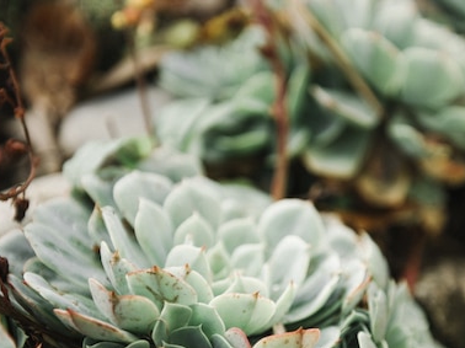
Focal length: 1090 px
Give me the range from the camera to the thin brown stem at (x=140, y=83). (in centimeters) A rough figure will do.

50 centimeters

